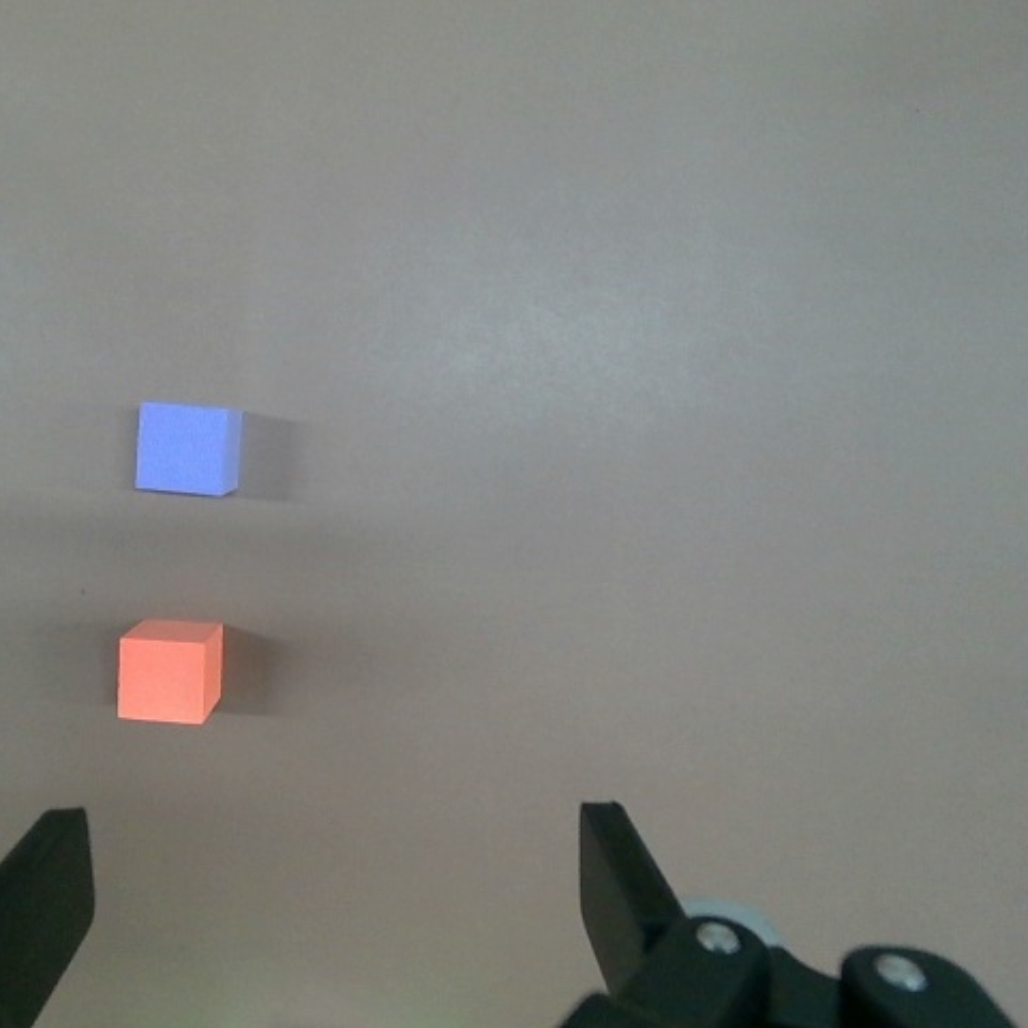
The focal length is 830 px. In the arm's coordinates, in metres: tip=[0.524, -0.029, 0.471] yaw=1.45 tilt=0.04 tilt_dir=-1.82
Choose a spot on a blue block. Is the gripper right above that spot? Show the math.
Blue block: at (187, 444)
Going straight down, the gripper lands at: (397, 526)
Offset right in the image: about -0.142 m
Offset up in the image: about 0.065 m
Image right, in the arm's axes = (cos(yaw), sin(yaw)) = (cos(1.45), sin(1.45)) = (0.121, 0.993)
Image up, in the arm's axes = (-sin(yaw), cos(yaw)) = (-0.993, 0.121)
Move = offset right * image right + offset up * image up = -0.142 * (0.121, 0.993) + 0.065 * (-0.993, 0.121) = (-0.082, -0.133) m
Target = tip + move = (0.524, -0.029) + (-0.082, -0.133) = (0.442, -0.162) m
Length of the move = sqrt((-0.082)^2 + (-0.133)^2) = 0.156 m
Lined up (within 0.02 m)? 0.156 >= 0.02, so no
